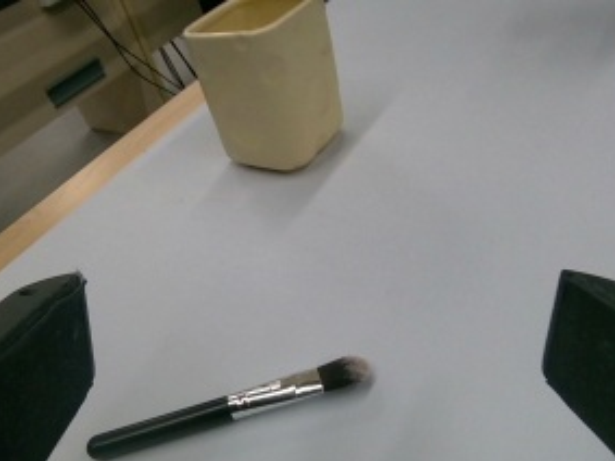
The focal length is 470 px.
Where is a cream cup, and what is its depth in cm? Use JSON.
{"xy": [270, 83], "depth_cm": 31.0}
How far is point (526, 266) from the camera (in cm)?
24.7
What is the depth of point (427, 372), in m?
0.220
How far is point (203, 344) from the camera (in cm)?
26.8
